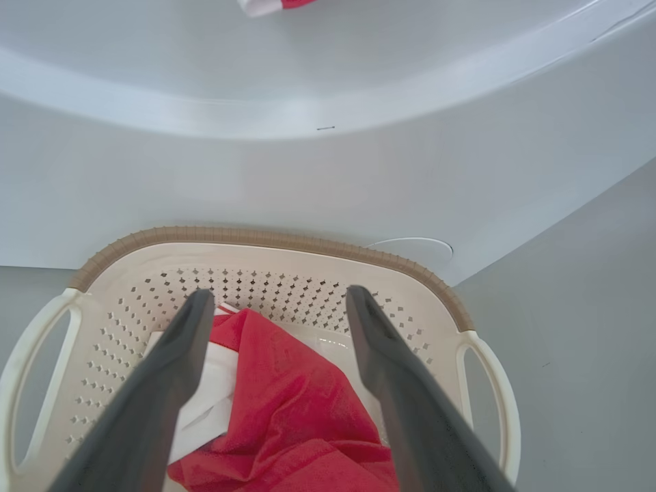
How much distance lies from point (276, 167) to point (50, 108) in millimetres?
124

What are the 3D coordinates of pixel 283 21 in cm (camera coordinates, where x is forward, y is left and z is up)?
(14.5, 2.0, 10.1)

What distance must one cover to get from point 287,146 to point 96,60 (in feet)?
0.341

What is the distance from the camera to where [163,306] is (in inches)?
11.13

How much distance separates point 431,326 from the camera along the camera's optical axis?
0.256 m

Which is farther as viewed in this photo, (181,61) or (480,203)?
(480,203)

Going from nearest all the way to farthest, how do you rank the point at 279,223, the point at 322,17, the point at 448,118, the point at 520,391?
the point at 322,17 → the point at 448,118 → the point at 279,223 → the point at 520,391

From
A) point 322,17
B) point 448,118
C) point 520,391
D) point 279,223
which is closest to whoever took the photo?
point 322,17

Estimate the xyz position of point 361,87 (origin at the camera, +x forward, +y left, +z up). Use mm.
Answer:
(176, -17, 84)

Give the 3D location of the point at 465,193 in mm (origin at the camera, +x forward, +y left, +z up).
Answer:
(256, -101, 39)

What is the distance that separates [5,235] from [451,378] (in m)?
0.360

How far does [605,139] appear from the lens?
216 millimetres

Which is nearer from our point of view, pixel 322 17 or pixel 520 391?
pixel 322 17

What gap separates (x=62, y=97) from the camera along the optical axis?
0.490 ft

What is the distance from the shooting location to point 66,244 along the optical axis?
25.9 centimetres

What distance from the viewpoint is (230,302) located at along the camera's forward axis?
333mm

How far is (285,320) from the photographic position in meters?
0.358

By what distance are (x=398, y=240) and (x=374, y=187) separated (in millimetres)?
96

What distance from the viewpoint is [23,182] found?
0.187 m

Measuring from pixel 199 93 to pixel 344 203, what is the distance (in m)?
0.126

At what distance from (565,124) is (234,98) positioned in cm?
18.8

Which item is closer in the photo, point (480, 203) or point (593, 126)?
point (593, 126)

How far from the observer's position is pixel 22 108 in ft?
0.477
